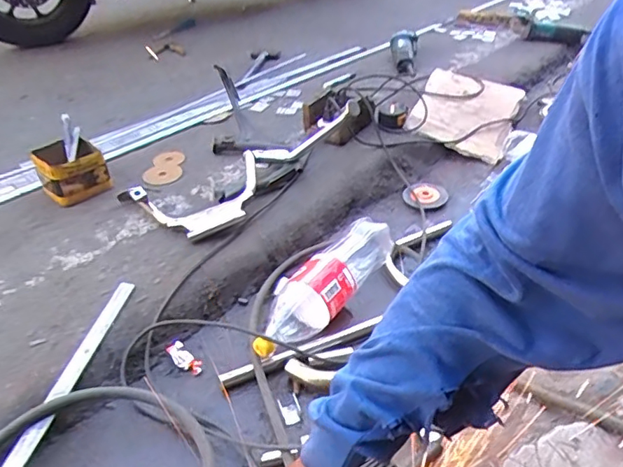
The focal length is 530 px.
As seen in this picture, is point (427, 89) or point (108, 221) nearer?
point (108, 221)

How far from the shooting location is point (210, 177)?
114.9cm

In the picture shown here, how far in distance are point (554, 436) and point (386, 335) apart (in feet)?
0.822

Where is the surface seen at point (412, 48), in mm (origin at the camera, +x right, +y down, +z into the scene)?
(339, -621, 1772)

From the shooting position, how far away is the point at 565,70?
1.760m

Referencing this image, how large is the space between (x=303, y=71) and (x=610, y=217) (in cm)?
152.0

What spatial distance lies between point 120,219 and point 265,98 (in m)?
0.682

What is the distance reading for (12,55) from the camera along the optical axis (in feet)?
5.688

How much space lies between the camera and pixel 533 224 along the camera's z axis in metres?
0.338

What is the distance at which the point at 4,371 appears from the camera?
736 millimetres

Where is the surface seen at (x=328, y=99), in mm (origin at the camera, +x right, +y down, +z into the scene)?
(42, -328, 1294)

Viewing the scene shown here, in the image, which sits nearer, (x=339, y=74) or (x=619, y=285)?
(x=619, y=285)

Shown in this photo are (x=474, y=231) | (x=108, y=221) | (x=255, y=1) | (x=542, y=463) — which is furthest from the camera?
(x=255, y=1)

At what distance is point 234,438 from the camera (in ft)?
2.310

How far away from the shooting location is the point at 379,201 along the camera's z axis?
1.163 meters

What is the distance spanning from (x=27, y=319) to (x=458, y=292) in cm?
68.5

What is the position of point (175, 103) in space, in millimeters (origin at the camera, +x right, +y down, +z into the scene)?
(-388, -370, 1505)

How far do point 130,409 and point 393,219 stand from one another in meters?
0.634

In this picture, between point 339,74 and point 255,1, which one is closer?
point 339,74

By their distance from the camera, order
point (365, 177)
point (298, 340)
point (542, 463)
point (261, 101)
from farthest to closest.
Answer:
point (261, 101) → point (365, 177) → point (298, 340) → point (542, 463)

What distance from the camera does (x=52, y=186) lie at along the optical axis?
1.019 m

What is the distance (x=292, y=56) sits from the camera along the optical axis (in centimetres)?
178.9

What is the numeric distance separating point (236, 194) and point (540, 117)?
987mm
